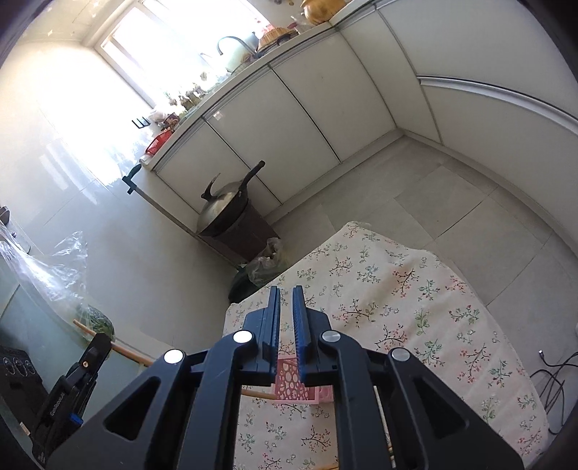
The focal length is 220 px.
what's the real distance the spot at pixel (415, 185) to the spot at pixel (289, 205)
Use inches. A rough figure will do. Just the number. 27
How far does the camera sit from the spot at pixel (433, 140), in inches? A rough figure will do. Just the number. 30
Please determine how far apart the spot at pixel (433, 140) and the spot at pixel (320, 98) are. Use inches. A rough figure will do. Just the number. 22
From the viewpoint of this shot, is the spot at pixel (289, 205) under 29 inches away? nope
Measure how far the spot at pixel (156, 329) and the spot at pixel (284, 86) are from each other. Use inches. A rough figure will do. Just the number. 44
Give the depth of the spot at pixel (284, 86) relative to the camera. Use inches. A rough figure will do. Just the number. 34
Please tell me the depth of the spot at pixel (415, 185) as seen from the camera. Use inches. A rough figure will do. Just the number. 32
Tell me how far into the scene the spot at pixel (156, 329) sits, measured from the camera. Use inches. A rough figure will do. Just the number. 23
